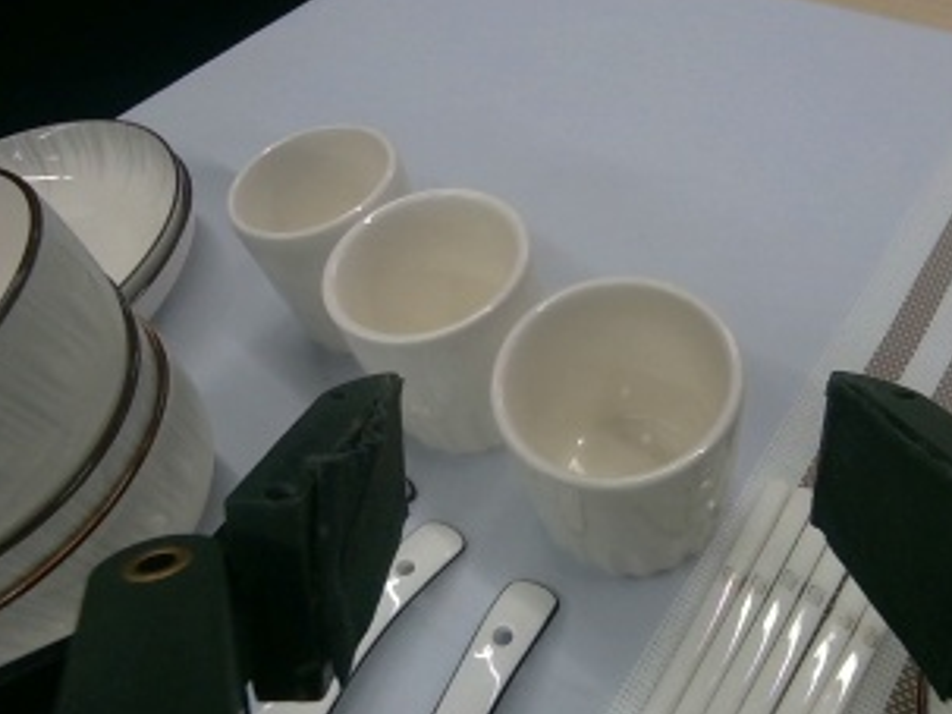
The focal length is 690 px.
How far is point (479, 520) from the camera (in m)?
0.226
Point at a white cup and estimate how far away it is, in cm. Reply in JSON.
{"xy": [425, 272], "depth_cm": 23.6}
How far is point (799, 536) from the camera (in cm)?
20.1
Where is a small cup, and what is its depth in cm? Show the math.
Pixel: (617, 391)
Edge pixels: (615, 281), (615, 574)
Apparent size = 574 - 281 = 293 px
Physical size: about 8.4 cm
Depth = focal length * physical size / apparent size = 690 * 8.4 / 293 = 19.8 cm
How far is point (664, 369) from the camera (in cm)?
20.2
